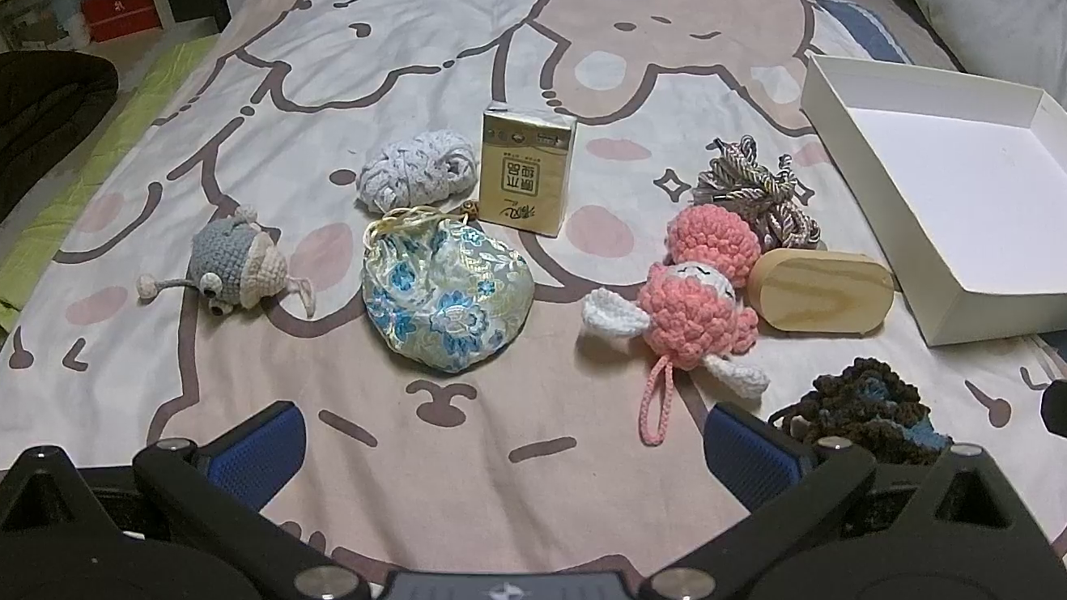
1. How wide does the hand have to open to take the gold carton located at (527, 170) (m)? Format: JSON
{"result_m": 0.055}
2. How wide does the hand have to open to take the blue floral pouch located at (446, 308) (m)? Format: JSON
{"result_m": 0.094}
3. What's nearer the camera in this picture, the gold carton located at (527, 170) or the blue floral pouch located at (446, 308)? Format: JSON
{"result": "blue floral pouch"}
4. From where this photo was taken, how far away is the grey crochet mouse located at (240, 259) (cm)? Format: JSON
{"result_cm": 31.7}
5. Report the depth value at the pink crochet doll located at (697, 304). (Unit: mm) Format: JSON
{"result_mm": 286}
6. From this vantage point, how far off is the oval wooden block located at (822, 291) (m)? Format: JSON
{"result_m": 0.308}
